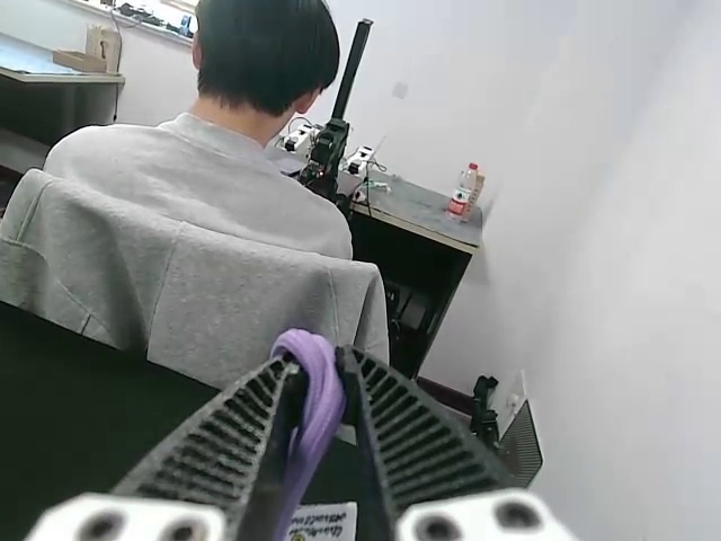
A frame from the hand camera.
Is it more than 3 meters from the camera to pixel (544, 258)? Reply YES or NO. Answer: NO
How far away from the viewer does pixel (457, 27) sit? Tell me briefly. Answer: Roughly 2.07 meters from the viewpoint.
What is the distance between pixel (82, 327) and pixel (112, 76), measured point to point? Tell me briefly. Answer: About 2.17 meters apart.
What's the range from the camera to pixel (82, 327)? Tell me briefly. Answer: Looks like 0.66 meters.
